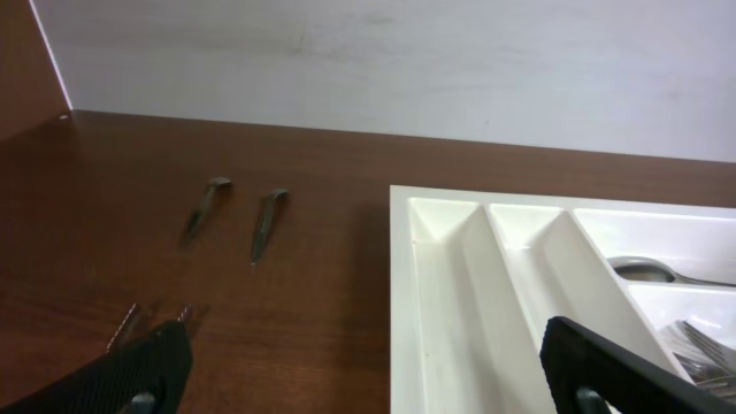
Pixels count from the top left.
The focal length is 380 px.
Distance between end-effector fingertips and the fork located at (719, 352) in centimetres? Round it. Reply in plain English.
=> Something like 34 cm.
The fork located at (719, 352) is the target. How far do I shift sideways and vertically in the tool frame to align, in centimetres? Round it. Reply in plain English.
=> Aligning the claw with the fork located at (719, 352) in the gripper's frame takes 27 cm right and 15 cm down.
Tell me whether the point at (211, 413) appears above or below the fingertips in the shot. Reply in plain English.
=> In the shot, the point at (211, 413) is below the fingertips.
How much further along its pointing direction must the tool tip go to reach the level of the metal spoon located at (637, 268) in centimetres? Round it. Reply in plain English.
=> Looks like 23 cm.
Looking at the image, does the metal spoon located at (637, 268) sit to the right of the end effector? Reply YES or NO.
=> YES
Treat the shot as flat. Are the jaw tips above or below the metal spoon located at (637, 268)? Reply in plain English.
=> In the shot, the jaw tips are below the metal spoon located at (637, 268).
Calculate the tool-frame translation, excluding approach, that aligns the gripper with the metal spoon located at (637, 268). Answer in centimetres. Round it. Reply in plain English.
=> Move the gripper 27 cm right and 14 cm down.
